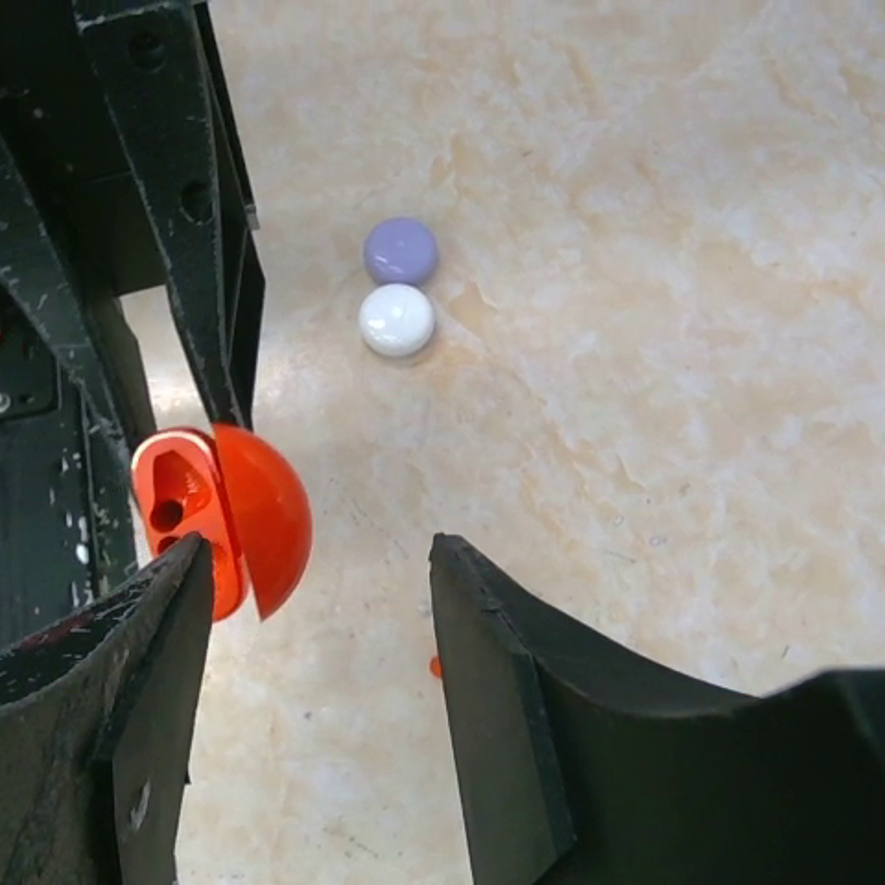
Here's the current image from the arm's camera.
**Width of the lavender disc @ (x=399, y=247) please. (Unit: centimeters) Number only.**
4.9

**Is it the case or the lavender disc @ (x=399, y=247) that's closer to the camera?**
case

**What's the distance from my viewpoint to the white disc @ (x=397, y=319), in centimeters? Number only.**
46.0

**Estimate, in the real 3D scene, the distance from the white disc @ (x=397, y=319) to the lavender disc @ (x=399, y=247). (Unit: centimeters) Number only.**
5.5

